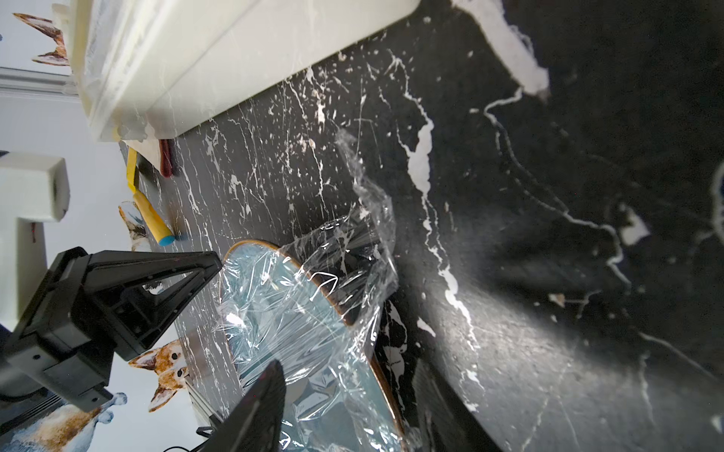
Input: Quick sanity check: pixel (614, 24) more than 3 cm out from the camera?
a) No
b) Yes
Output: b
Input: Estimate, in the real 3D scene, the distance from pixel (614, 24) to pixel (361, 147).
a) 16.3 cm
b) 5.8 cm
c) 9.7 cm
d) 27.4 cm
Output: c
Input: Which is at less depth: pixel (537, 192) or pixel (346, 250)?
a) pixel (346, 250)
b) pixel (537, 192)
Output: b
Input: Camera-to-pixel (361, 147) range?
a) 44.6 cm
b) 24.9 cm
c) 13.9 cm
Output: c
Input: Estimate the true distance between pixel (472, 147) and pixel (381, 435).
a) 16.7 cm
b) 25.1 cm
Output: a
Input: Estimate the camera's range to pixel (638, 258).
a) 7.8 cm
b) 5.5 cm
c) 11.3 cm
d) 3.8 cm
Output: a
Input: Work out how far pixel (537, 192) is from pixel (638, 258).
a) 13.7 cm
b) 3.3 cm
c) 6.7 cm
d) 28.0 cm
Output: b
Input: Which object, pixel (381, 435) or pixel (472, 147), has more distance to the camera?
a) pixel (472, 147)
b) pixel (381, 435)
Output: b
